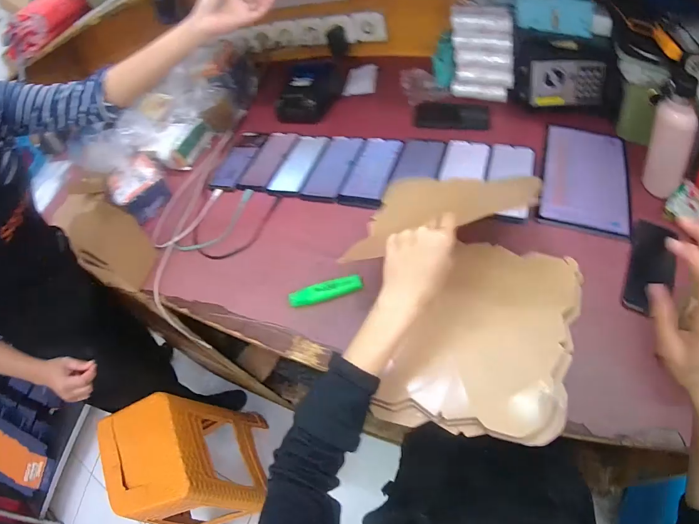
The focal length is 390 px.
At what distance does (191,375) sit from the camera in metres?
1.338

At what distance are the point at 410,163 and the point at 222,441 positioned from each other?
1089 millimetres

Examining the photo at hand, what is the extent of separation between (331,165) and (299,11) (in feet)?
1.720

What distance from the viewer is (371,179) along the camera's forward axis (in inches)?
25.38

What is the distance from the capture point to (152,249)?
2.304 feet

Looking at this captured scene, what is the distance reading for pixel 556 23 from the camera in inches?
20.66

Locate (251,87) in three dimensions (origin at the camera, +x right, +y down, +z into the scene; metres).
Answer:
(-0.275, -0.476, 0.957)

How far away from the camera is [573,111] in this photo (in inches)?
24.89

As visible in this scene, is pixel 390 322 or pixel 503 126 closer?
pixel 390 322

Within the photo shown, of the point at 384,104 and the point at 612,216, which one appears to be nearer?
the point at 612,216

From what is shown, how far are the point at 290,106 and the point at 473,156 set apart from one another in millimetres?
407

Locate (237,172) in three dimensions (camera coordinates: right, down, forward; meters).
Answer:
(-0.233, -0.184, 0.757)

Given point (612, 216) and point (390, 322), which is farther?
point (612, 216)

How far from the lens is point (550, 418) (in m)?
0.362

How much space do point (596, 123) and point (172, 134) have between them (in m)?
0.915

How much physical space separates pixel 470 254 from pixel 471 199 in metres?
0.121

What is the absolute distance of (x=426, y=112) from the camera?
2.388ft

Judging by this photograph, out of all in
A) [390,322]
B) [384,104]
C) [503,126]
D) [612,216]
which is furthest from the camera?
[384,104]

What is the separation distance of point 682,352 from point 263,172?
71.7 cm

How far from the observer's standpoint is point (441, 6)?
72.3 centimetres

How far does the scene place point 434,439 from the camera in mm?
495

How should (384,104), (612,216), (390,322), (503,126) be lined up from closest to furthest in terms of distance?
(390,322), (612,216), (503,126), (384,104)

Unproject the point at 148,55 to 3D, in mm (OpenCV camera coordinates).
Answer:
(-297, -296, 445)
